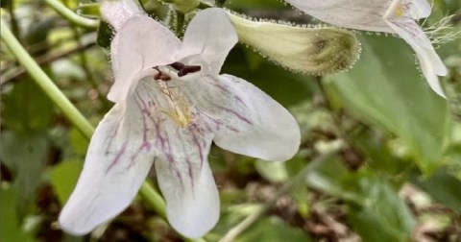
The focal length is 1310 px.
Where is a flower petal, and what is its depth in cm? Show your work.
Position in the image: (109, 173)
Endpoints: (77, 234), (135, 118)
Span in pixels = sqrt((135 - 77)**2 + (234 - 118)**2) = 130 px
Real span ~ 1.1 cm
Depth = focal length * real span / span in pixels = 1310 * 1.1 / 130 = 11.1 cm
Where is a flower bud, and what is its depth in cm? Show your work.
Position in the image: (300, 45)
Endpoints: (236, 31), (357, 58)
Span in pixels = sqrt((357 - 236)**2 + (58 - 31)**2) = 124 px
Real span ~ 1.1 cm
Depth = focal length * real span / span in pixels = 1310 * 1.1 / 124 = 11.6 cm
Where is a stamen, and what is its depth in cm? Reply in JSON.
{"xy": [174, 104], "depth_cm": 12.6}
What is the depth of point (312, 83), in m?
0.179
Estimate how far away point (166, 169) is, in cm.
12.1
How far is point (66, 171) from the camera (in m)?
0.173
